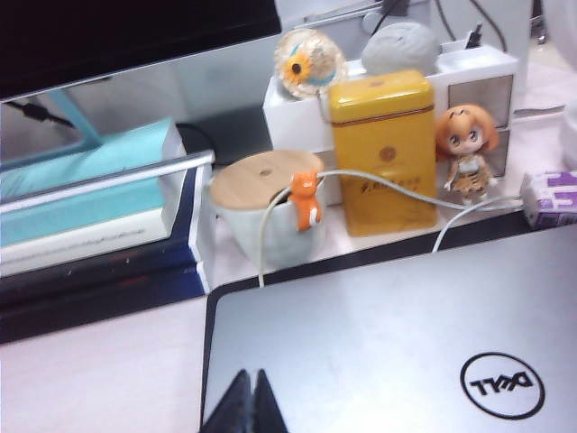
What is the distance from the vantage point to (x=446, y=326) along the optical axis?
251 millimetres

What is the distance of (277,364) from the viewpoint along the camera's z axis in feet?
0.828

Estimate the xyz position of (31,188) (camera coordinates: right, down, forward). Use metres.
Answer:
(-0.247, -0.025, 0.387)

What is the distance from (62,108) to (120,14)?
12.8 centimetres

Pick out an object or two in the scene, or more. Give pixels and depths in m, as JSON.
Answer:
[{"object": "yellow tin", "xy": [383, 149], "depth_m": 0.343}, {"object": "lidded mug", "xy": [260, 212], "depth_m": 0.325}, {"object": "closed laptop", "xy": [388, 353], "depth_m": 0.243}]

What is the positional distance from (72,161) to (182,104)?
6.52 inches

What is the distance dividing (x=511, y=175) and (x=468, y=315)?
0.237 meters

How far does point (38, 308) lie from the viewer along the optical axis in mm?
352

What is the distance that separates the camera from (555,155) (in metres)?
0.449

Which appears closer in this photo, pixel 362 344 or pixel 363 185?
pixel 362 344

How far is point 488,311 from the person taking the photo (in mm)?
254

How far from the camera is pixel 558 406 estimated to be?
7.86 inches

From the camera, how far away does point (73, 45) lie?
1.133 ft

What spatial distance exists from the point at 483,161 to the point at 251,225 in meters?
0.216

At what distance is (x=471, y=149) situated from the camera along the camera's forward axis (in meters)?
0.357

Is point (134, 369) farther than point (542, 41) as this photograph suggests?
No

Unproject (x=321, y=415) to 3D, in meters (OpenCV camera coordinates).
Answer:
(0.015, 0.107, 0.220)

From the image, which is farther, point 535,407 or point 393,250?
point 393,250
